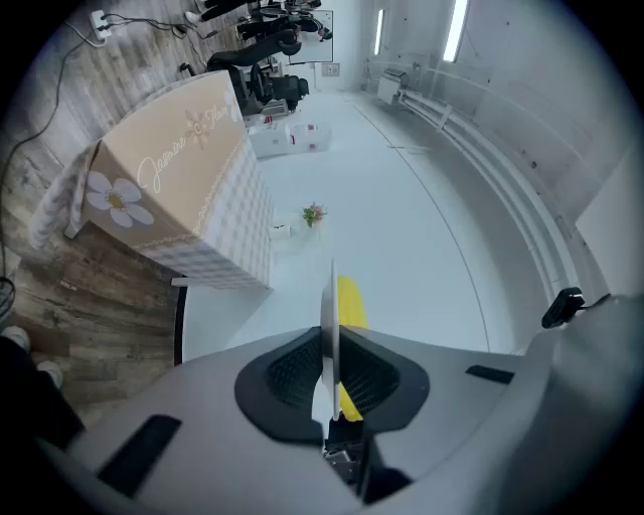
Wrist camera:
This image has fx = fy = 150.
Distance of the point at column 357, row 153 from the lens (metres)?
1.57
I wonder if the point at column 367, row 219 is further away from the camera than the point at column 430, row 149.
nope
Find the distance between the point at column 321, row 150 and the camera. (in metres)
1.59
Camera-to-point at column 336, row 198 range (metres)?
1.22
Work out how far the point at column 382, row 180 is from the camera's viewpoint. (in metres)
1.34
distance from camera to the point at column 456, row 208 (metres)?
1.21
